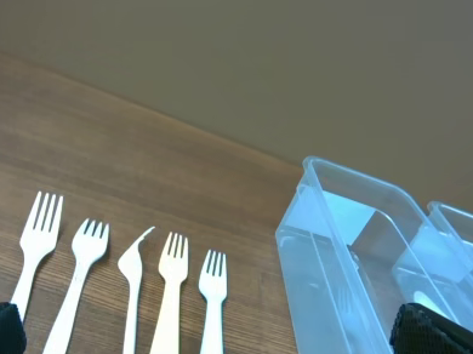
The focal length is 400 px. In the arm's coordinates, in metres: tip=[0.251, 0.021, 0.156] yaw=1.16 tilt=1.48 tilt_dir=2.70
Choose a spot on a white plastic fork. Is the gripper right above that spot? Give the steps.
White plastic fork: pixel (39, 234)
Where the gripper would land: below the picture
Gap right in the picture ≈ -0.087 m
Gap up in the picture ≈ 0.190 m
Picture right, in the arm's axes = (cos(yaw), sin(yaw)) = (cos(1.16), sin(1.16)) = (0.399, 0.917)
Picture up, in the arm's axes = (-sin(yaw), cos(yaw)) = (-0.917, 0.399)
Move = gap right * picture right + gap up * picture up = -0.087 * (0.399, 0.917) + 0.190 * (-0.917, 0.399) = (-0.209, -0.004) m
New position = tip + move = (0.251, 0.021) + (-0.209, -0.004) = (0.042, 0.017) m
Distance to move = sqrt((-0.209)^2 + (-0.004)^2) = 0.209 m
Lined up (within 0.02 m)? 0.209 >= 0.02, so no
